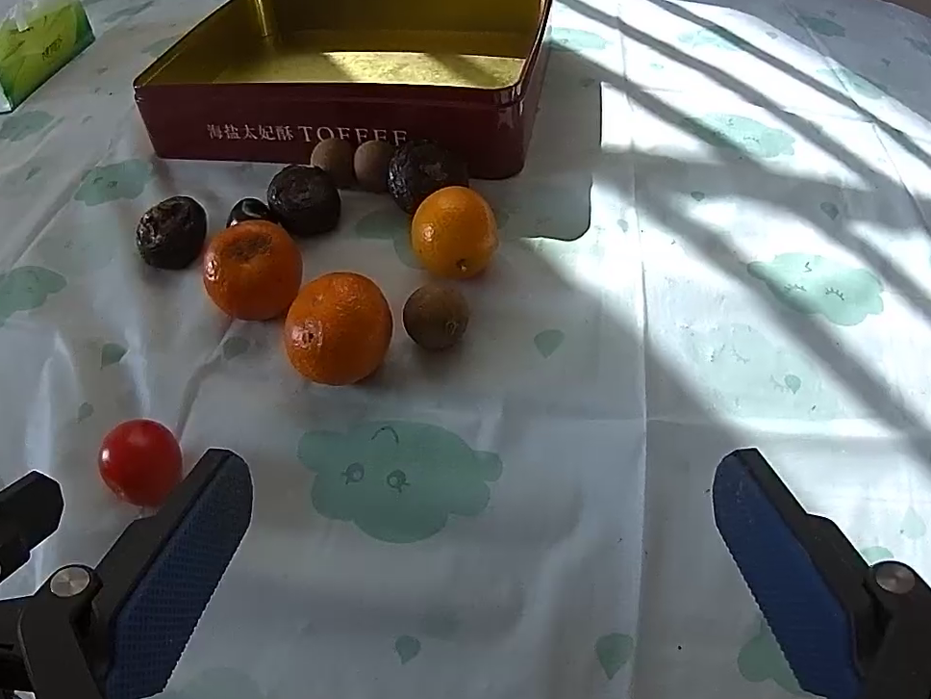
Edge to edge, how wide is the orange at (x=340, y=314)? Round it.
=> 0.04 m
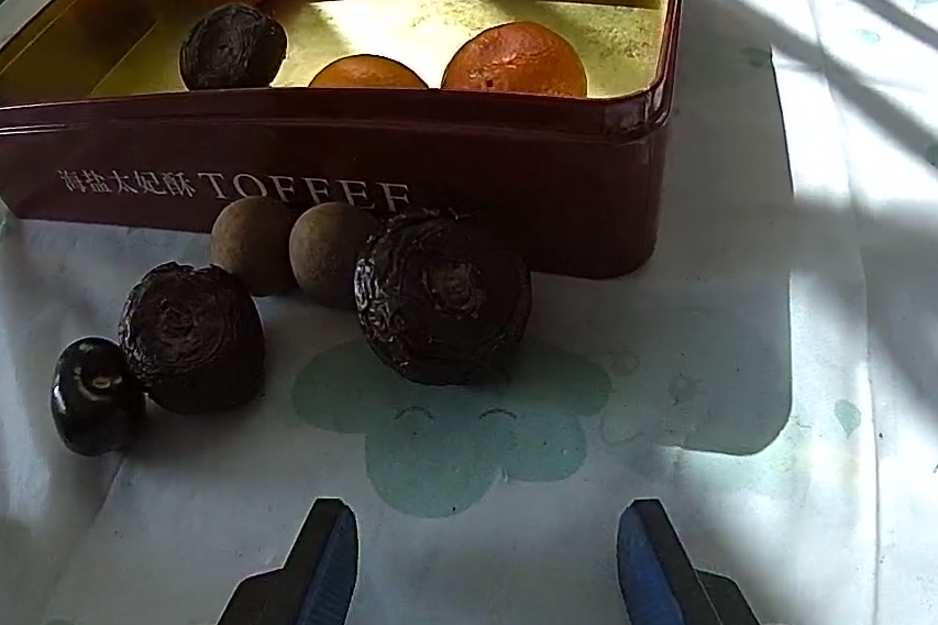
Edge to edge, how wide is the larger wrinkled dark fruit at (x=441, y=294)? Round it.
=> 0.04 m
